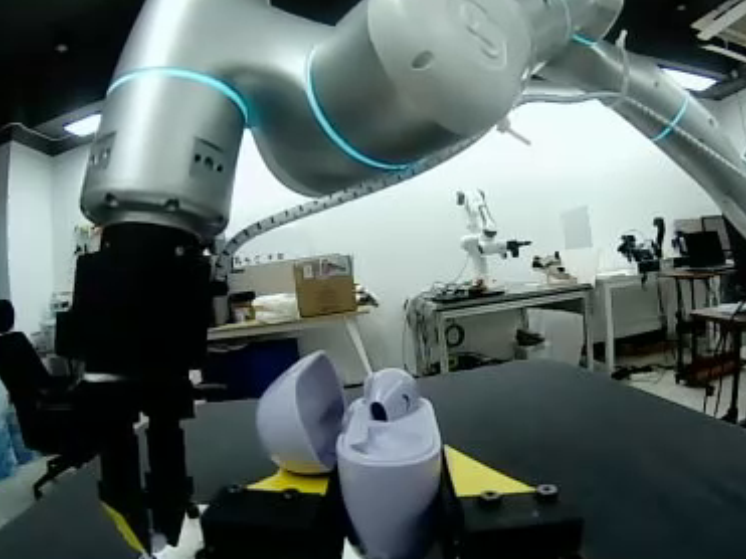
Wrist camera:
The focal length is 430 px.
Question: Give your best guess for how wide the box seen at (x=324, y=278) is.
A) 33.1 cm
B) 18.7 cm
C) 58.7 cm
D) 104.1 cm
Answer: A

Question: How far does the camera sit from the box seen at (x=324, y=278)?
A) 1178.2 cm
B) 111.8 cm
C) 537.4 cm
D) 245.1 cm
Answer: D

